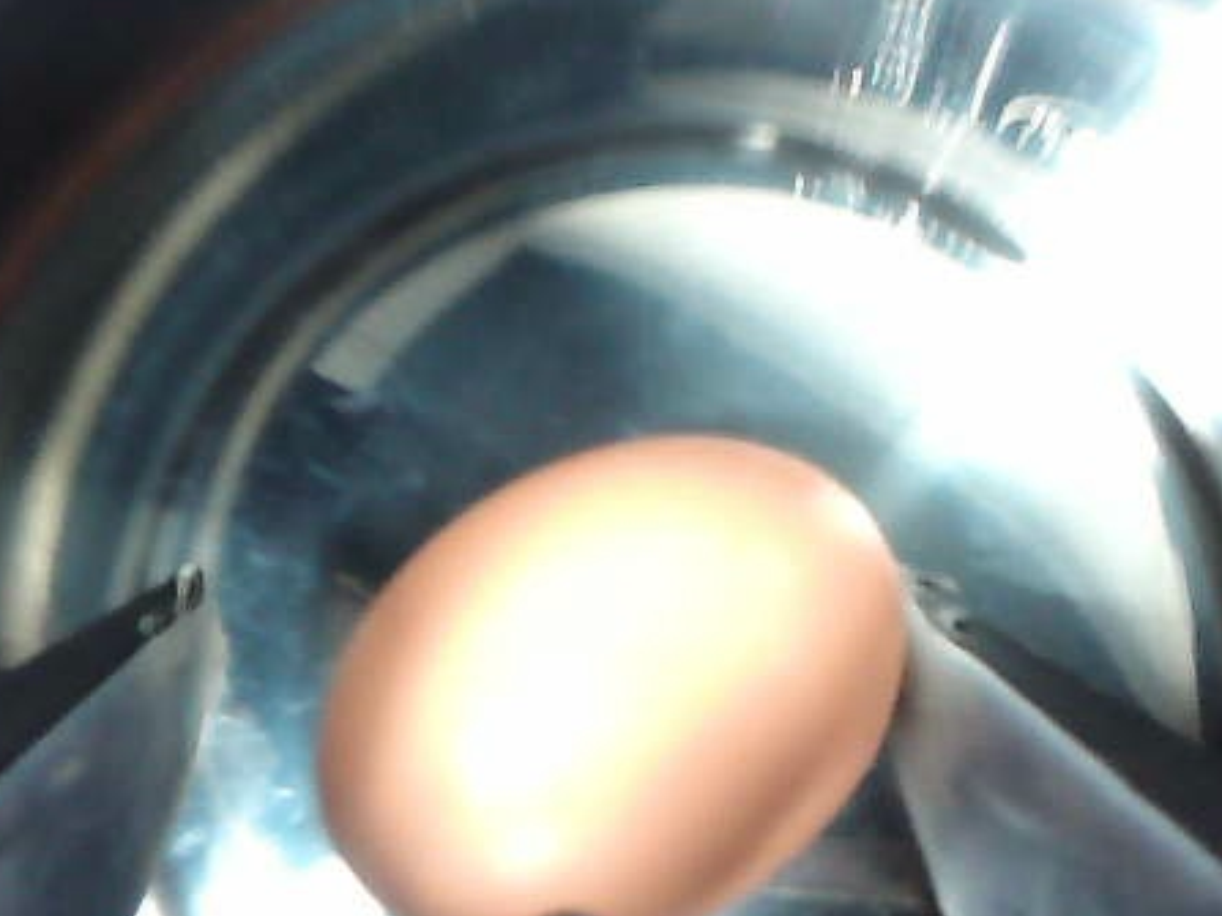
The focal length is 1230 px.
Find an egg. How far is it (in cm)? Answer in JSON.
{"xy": [613, 684], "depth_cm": 9.8}
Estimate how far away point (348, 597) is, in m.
0.166
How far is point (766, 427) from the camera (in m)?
0.174
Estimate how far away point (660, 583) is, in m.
0.103
